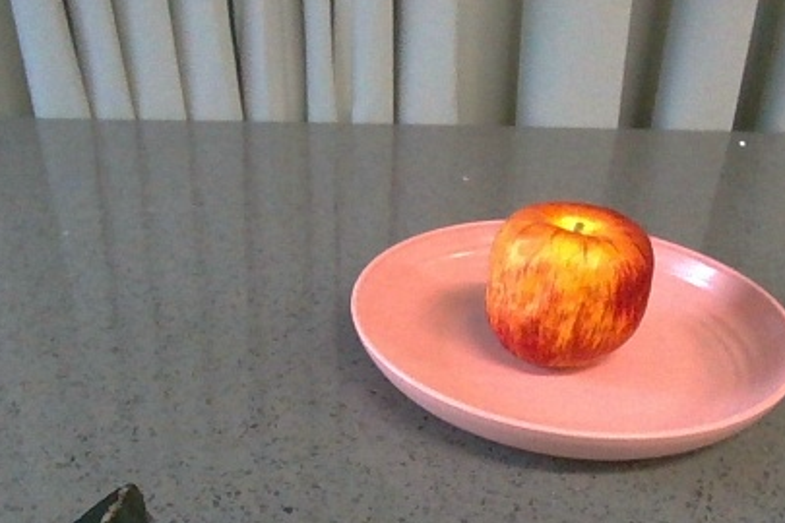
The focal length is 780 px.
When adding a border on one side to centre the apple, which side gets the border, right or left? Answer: Right
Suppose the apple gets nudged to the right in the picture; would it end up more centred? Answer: No
